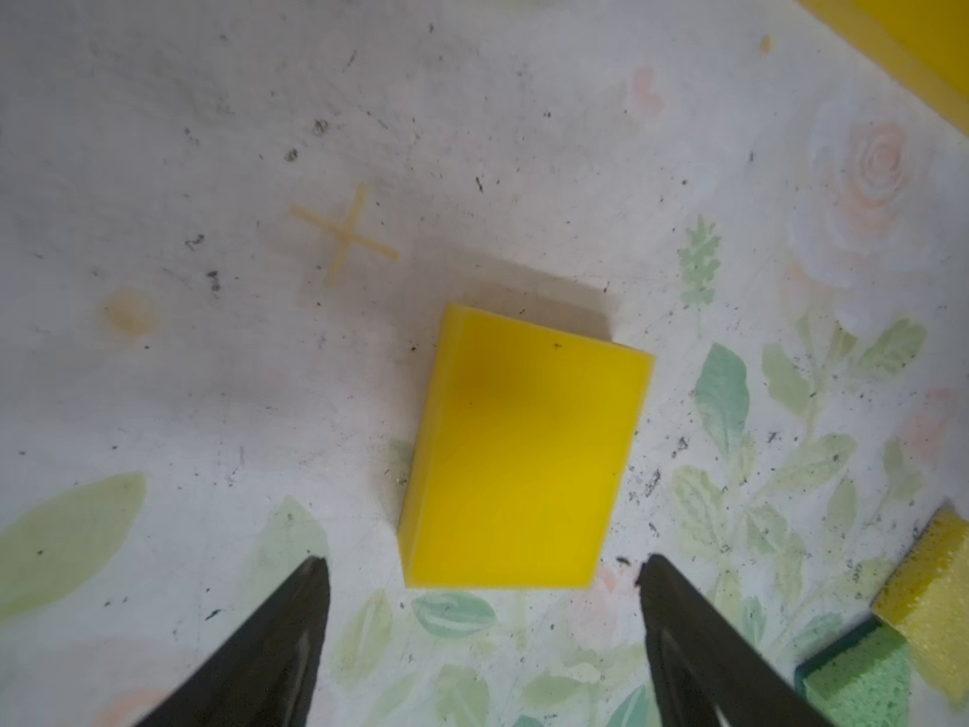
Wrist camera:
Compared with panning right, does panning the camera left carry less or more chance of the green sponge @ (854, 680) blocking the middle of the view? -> less
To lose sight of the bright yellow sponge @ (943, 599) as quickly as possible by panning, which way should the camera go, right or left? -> left
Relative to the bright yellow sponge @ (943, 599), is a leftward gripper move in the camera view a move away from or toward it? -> away from
